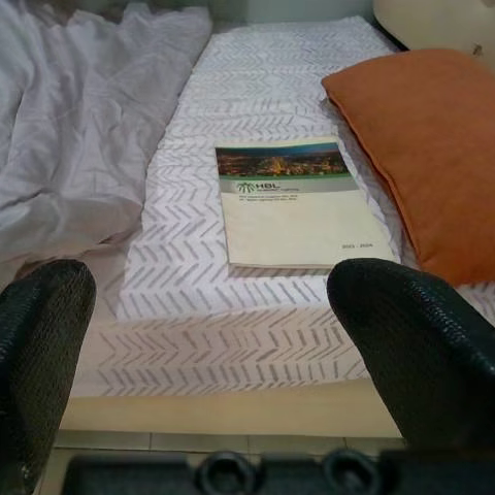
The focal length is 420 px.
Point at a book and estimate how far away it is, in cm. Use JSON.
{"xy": [294, 203], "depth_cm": 57.4}
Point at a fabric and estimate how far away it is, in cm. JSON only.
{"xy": [9, 155], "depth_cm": 54.7}
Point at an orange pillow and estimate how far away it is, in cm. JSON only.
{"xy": [433, 119], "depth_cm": 53.5}
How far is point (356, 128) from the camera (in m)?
0.628
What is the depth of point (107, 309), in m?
0.483
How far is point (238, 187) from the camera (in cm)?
60.3
